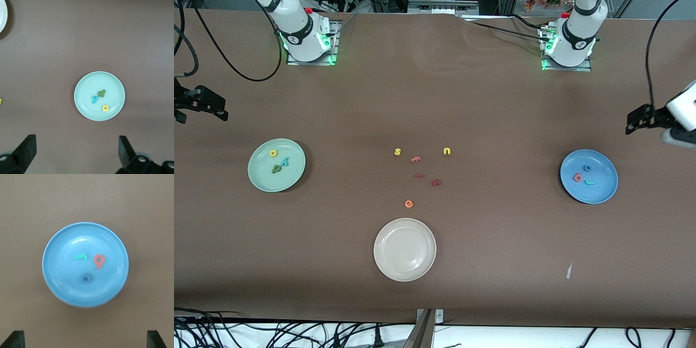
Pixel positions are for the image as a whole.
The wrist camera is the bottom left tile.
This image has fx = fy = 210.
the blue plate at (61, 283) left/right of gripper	left
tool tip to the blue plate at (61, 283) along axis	32.4cm
